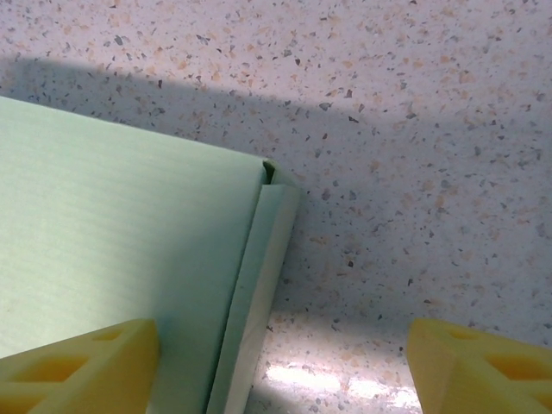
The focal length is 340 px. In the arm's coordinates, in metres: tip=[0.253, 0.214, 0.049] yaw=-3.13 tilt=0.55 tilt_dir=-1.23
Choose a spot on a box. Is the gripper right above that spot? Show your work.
Box: at (129, 223)
Where the gripper would land: (301, 306)
Error right in the image ~ -0.046 m
Error up in the image ~ 0.032 m
Image right, in the arm's axes = (cos(yaw), sin(yaw)) = (cos(-3.13), sin(-3.13)) = (-1.000, -0.012)
Image up, in the arm's axes = (-sin(yaw), cos(yaw)) = (0.012, -1.000)
Move = error right * image right + error up * image up = -0.046 * (-1.000, -0.012) + 0.032 * (0.012, -1.000) = (0.046, -0.031) m
Target = tip + move = (0.253, 0.214) + (0.046, -0.031) = (0.299, 0.183) m
Distance to move = sqrt(0.046**2 + (-0.031)**2) = 0.055 m
Lined up (within 0.02 m)? 0.055 >= 0.02, so no
